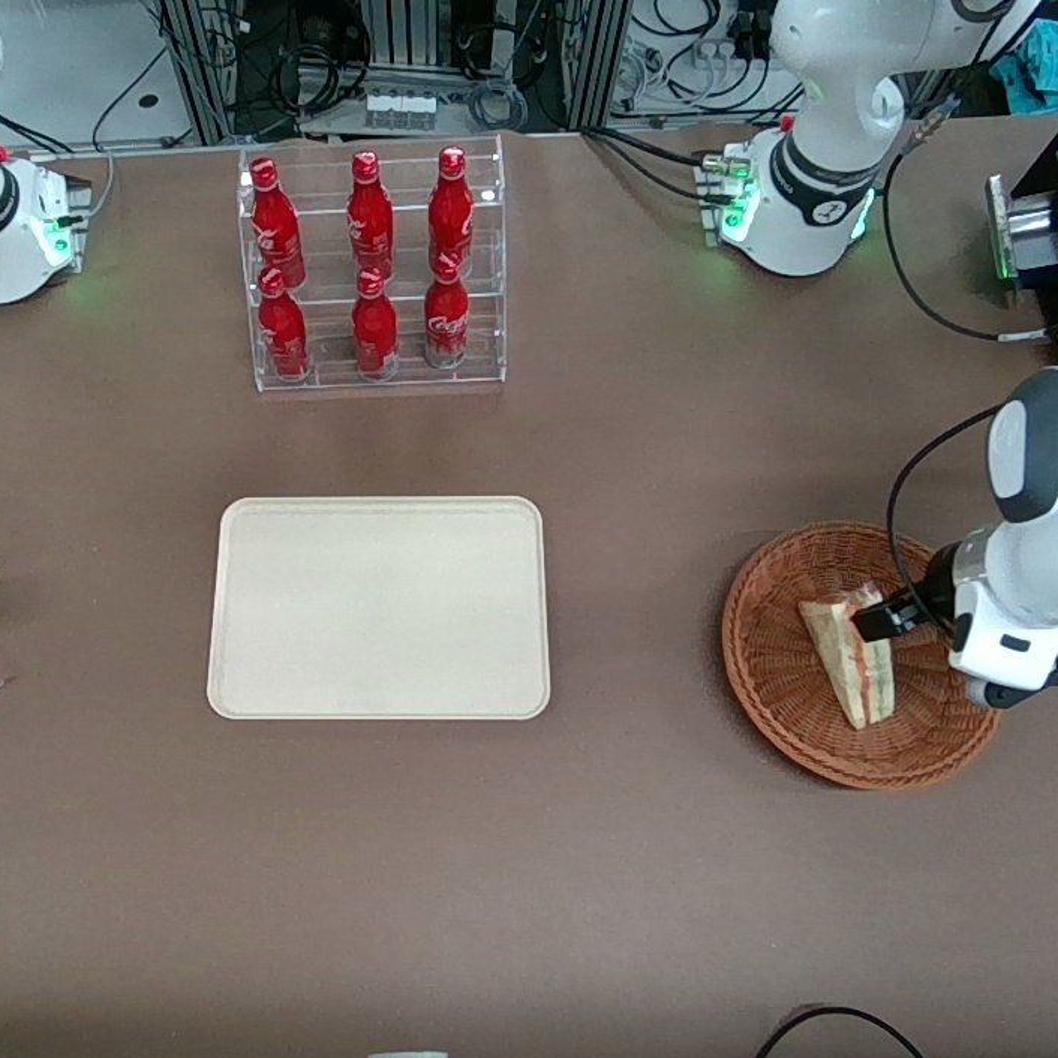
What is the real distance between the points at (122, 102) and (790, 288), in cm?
174.3
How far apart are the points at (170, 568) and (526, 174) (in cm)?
71.2
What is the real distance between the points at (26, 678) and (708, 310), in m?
0.936
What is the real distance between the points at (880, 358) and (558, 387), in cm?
39.5
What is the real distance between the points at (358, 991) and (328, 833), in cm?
15.3
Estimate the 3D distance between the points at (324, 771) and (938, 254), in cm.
101.3
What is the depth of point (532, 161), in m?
1.344
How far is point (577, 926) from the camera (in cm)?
98.6
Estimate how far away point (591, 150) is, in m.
1.357
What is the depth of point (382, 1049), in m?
0.951
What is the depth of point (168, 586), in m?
1.145
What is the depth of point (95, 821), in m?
1.044
